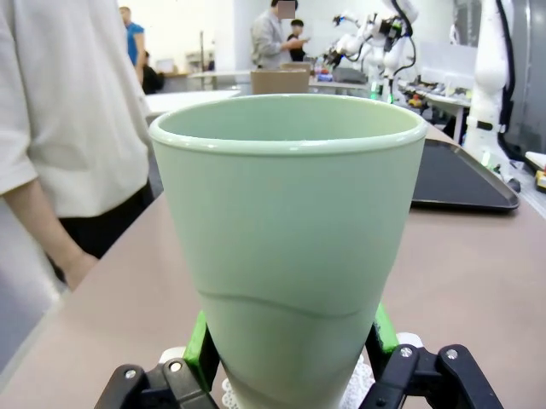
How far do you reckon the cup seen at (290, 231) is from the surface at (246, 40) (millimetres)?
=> ~4347 mm.
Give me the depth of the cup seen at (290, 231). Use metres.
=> ~0.063 m.
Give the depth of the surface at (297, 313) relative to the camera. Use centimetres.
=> ~7.7 cm.
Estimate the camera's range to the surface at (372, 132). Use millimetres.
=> ~105 mm.
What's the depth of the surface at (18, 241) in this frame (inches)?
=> ~68.7 in.
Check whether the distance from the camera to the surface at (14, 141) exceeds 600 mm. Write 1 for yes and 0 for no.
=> 0
